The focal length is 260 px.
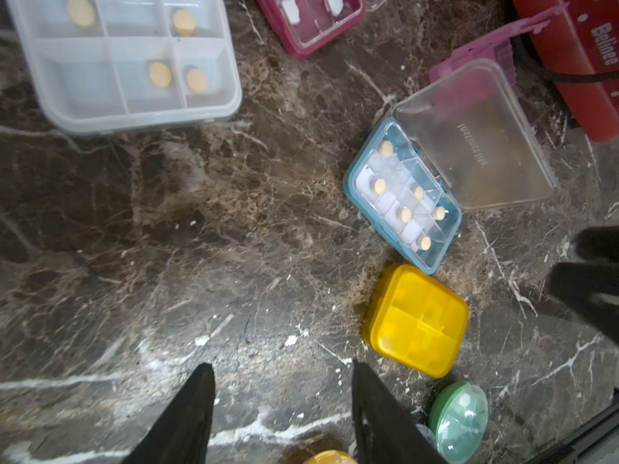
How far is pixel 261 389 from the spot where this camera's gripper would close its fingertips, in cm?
10.5

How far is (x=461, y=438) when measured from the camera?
0.27 metres

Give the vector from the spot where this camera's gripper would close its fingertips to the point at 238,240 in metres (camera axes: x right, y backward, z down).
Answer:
(-0.036, -0.071, -0.045)

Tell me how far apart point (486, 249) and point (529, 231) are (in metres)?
0.08

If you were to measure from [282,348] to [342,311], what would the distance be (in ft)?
0.18

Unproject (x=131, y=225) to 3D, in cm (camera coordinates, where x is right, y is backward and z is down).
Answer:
(-10.0, -13.5, -0.4)

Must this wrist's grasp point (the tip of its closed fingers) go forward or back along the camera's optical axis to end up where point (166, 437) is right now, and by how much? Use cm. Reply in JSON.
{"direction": "back", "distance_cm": 3.5}

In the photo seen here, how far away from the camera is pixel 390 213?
8.73 inches

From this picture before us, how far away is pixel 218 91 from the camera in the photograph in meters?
0.14

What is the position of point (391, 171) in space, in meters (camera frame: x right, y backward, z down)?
(0.065, -0.220, -0.046)

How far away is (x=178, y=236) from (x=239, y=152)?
0.06m

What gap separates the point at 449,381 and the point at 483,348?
0.06 metres

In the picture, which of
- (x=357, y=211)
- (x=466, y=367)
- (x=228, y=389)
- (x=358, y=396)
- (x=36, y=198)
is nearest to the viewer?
(x=358, y=396)

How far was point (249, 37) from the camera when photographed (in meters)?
0.16

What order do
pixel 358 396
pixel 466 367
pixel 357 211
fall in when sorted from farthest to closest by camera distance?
pixel 466 367 > pixel 357 211 > pixel 358 396

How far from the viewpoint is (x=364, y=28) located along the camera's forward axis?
0.20m

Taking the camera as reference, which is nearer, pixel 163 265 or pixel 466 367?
pixel 163 265

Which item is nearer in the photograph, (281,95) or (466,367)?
(281,95)

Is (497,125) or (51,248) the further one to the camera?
(497,125)

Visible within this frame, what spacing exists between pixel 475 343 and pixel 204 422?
1.013 feet

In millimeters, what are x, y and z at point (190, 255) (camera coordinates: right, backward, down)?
(-73, -152, 14)

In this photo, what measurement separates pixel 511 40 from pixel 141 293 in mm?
394

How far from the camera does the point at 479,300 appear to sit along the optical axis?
0.30 metres

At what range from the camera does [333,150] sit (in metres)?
0.20

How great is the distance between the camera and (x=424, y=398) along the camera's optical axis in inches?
10.51

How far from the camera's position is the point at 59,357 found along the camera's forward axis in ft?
0.40

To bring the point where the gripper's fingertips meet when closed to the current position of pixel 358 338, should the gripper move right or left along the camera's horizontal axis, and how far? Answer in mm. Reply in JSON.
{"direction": "right", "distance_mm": 50}
